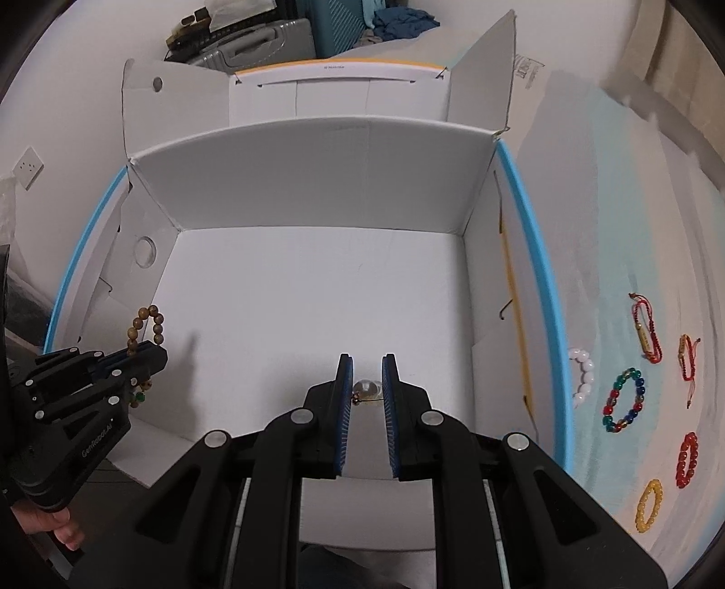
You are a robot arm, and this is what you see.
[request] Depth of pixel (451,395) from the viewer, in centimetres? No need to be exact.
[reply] 20 cm
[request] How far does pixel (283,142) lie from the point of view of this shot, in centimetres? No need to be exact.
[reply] 18 cm
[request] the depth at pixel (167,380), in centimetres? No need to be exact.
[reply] 20 cm
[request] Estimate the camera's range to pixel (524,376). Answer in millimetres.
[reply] 125 mm
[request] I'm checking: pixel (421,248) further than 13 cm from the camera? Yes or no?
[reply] Yes
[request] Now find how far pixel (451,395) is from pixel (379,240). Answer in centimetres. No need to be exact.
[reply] 15 cm
